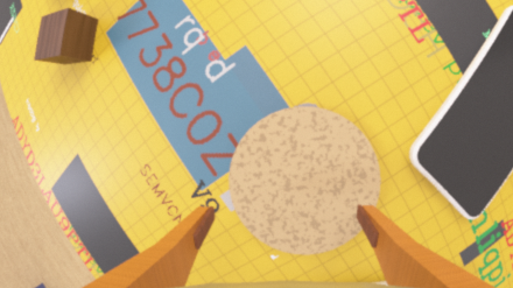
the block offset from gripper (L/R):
Left 140 mm
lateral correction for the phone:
Right
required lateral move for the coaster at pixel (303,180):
Right
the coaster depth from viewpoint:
154 mm
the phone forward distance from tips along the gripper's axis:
16 mm
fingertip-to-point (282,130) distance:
46 mm
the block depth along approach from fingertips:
22 mm
